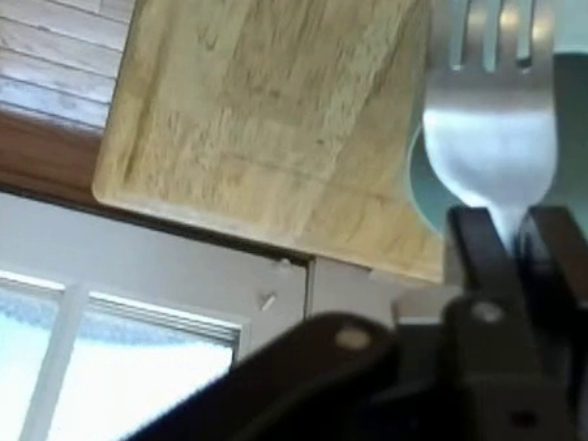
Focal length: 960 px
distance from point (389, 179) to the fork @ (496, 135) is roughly 290 mm
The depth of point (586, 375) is 132 mm.
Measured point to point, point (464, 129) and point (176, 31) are 258 mm apart.
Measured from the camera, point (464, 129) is 190 mm away.
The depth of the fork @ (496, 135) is 189 mm.
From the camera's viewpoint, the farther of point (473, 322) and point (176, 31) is point (176, 31).
